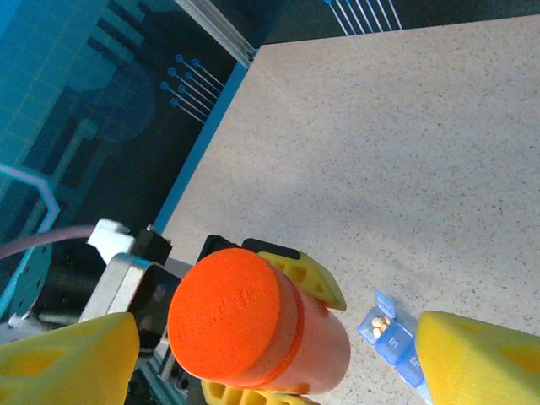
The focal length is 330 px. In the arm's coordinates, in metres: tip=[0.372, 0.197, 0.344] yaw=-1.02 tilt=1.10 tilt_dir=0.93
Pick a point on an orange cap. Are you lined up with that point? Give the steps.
Orange cap: at (233, 311)
Going straight down, the gripper lands at: (474, 370)
Error right in the picture ≈ -0.026 m
Error up in the picture ≈ 0.009 m
Picture right, in the arm's axes = (cos(yaw), sin(yaw)) = (cos(-1.02), sin(-1.02)) = (0.523, -0.852)
Picture up, in the arm's axes = (-sin(yaw), cos(yaw)) = (0.852, 0.523)
Move = error right × picture right + error up × picture up = -0.026 × (0.523, -0.852) + 0.009 × (0.852, 0.523) = (-0.006, 0.027) m
New position = tip + move = (0.372, 0.197) + (-0.006, 0.027) = (0.366, 0.224) m
Length of the move = √((-0.006)² + 0.027²) = 0.028 m
Lined up (within 0.02 m)? 0.028 ≥ 0.02, so no
